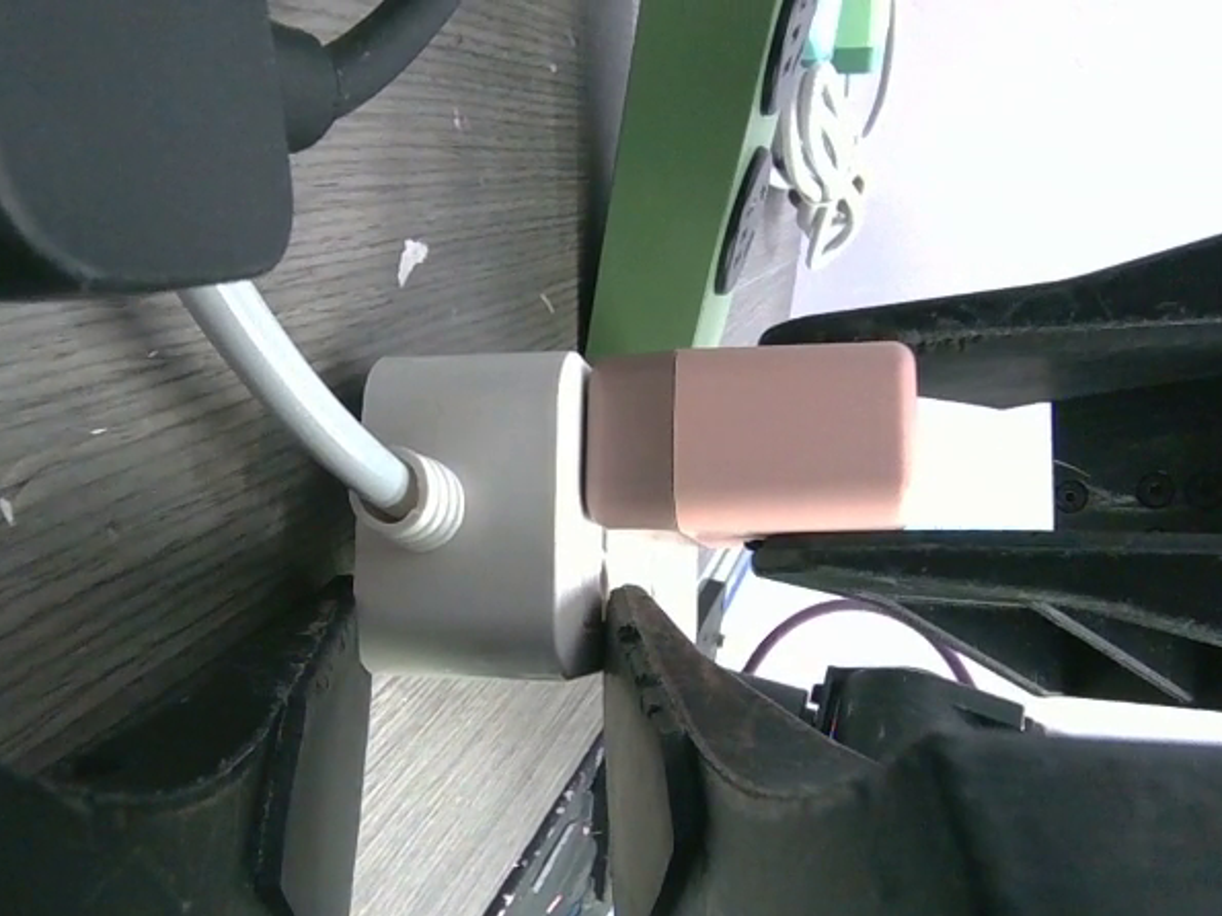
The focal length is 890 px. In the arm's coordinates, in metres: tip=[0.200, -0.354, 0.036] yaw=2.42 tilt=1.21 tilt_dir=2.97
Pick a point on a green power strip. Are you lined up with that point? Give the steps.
Green power strip: at (719, 50)
Where the gripper would land if lowered vertically: (360, 580)
Error right in the image: about 0.082 m
Error up in the image: about 0.091 m
Image right, in the arm's axes = (cos(yaw), sin(yaw)) = (cos(2.42), sin(2.42)) = (-0.751, 0.661)
Image up, in the arm's axes = (-sin(yaw), cos(yaw)) = (-0.661, -0.751)
Move = error right * image right + error up * image up = 0.082 * (-0.751, 0.661) + 0.091 * (-0.661, -0.751) = (-0.122, -0.014) m
Target = tip + move = (0.200, -0.354) + (-0.122, -0.014) = (0.078, -0.368) m
Length of the move = sqrt((-0.122)^2 + (-0.014)^2) = 0.123 m
Lined up (within 0.02 m)? 0.123 >= 0.02, so no
